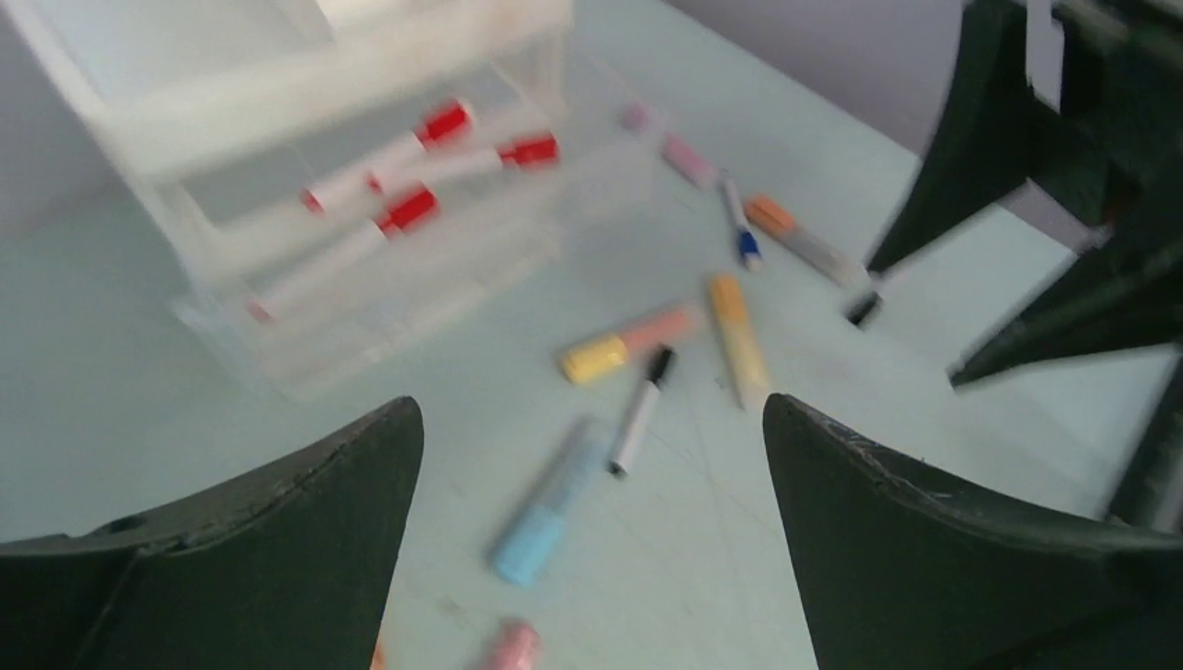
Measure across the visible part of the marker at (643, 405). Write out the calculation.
Actual size ≈ 10.1 cm
Opposite edges: (615, 475), (667, 348)
Size in the image = √((667 − 615)² + (475 − 348)²) = 137 px
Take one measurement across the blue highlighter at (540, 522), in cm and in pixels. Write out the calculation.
Actual size ≈ 11.7 cm
Opposite edges: (506, 578), (603, 425)
Size in the image = √((603 − 506)² + (578 − 425)²) = 181 px
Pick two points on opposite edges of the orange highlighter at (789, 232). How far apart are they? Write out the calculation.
Actual size ≈ 11.0 cm
Opposite edges: (748, 201), (852, 279)
Size in the image = √((852 − 748)² + (279 − 201)²) = 130 px
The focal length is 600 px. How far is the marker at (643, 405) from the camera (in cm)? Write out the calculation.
Depth = focal length × actual size / size in the image = 600 × 10.1 / 137 = 44.2 cm
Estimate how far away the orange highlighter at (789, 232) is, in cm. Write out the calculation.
Depth = focal length × actual size / size in the image = 600 × 11.0 / 130 = 50.8 cm
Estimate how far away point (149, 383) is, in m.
0.401
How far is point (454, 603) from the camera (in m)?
0.347
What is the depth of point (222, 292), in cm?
29.8
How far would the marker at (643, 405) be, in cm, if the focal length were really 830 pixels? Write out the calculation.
Depth = focal length × actual size / size in the image = 830 × 10.1 / 137 = 61.2 cm
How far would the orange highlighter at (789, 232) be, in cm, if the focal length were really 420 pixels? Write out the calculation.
Depth = focal length × actual size / size in the image = 420 × 11.0 / 130 = 35.5 cm
